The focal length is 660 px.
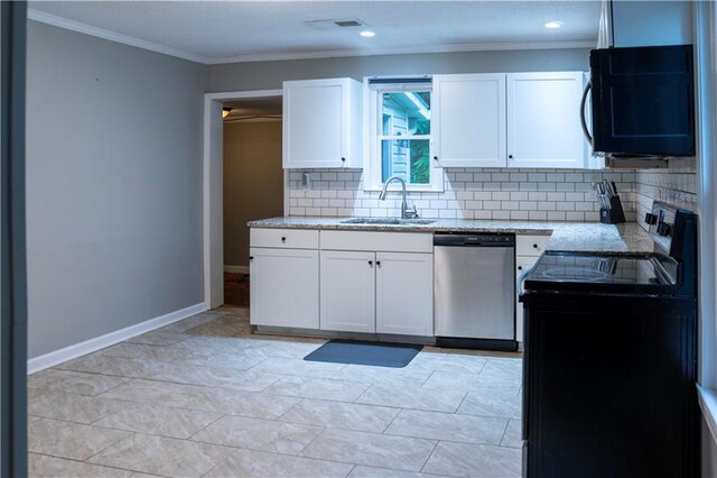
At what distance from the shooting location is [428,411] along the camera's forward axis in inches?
136

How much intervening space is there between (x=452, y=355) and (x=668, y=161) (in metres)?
2.24

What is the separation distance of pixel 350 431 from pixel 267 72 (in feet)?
11.9

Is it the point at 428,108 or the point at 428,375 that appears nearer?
the point at 428,375

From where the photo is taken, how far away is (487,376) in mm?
4070

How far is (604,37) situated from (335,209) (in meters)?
3.18

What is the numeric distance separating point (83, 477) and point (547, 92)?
3872mm

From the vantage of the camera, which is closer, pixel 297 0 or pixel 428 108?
pixel 297 0

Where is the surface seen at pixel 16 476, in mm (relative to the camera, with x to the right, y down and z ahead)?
(-300, 208, 583)

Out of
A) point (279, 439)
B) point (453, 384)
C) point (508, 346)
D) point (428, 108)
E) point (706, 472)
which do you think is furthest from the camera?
point (428, 108)

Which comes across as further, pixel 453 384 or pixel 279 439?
pixel 453 384

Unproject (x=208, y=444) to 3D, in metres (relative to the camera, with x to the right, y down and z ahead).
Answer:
(-0.68, 0.93, 3.02)

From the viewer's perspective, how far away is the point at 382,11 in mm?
4301

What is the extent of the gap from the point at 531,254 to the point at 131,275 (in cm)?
299

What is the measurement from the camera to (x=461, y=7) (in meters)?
4.16

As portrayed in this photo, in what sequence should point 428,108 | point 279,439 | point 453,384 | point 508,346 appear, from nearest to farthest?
point 279,439
point 453,384
point 508,346
point 428,108

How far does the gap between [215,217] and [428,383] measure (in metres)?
3.01

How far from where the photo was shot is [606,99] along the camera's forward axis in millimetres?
2055

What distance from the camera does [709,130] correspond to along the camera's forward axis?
1.85 meters

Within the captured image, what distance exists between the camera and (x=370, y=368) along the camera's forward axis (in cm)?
427

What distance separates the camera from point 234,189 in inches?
337

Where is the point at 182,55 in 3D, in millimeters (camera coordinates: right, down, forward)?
(-1492, -1549, 5617)

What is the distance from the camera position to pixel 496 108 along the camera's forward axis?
4.94m
